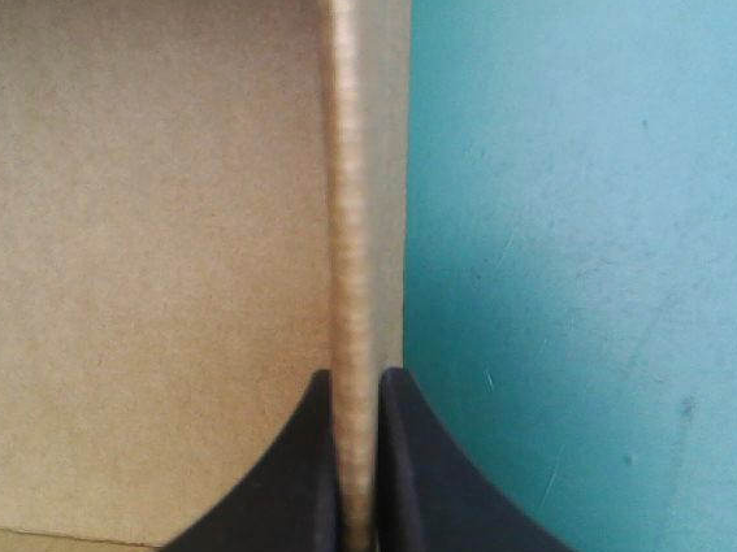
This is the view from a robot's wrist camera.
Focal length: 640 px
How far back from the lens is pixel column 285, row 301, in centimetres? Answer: 18.9 centimetres
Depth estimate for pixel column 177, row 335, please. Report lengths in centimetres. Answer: 19.8 centimetres
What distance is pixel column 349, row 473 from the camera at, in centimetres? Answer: 9.5 centimetres
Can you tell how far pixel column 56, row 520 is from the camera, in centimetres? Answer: 21.5 centimetres
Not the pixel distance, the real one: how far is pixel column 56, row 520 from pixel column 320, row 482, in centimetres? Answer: 17.3 centimetres
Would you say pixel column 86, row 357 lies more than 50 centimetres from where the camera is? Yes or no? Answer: no
